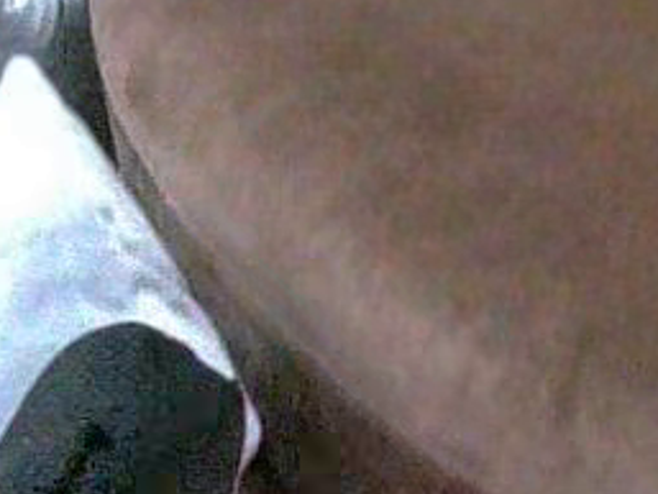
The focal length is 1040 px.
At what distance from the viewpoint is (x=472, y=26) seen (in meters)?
0.43

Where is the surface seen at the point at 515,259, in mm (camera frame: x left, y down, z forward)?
(-63, 4, 344)

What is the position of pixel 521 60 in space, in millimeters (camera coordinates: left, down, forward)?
(-76, -74, 409)

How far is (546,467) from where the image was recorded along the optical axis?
313mm

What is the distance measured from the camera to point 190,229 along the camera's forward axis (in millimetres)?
423

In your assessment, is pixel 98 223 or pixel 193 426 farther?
pixel 98 223

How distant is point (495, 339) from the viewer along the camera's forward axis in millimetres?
331

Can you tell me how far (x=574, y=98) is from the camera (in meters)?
0.39

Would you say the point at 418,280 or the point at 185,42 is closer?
the point at 418,280

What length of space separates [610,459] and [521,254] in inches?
3.01

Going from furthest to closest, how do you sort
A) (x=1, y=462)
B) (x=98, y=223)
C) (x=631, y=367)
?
(x=98, y=223), (x=631, y=367), (x=1, y=462)

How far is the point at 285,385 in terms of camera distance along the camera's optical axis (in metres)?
0.39

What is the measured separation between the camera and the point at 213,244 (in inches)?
16.11

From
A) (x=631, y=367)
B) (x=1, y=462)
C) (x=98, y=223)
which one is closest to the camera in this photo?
(x=1, y=462)

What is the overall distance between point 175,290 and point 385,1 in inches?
5.90

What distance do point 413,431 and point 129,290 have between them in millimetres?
119

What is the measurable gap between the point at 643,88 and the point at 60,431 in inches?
13.83

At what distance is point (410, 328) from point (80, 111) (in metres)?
0.24

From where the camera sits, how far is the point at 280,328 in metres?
0.38

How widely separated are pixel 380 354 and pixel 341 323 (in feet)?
0.06

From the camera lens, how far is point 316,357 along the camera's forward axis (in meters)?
0.36

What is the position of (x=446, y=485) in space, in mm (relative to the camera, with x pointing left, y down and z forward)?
(-39, 79, 339)
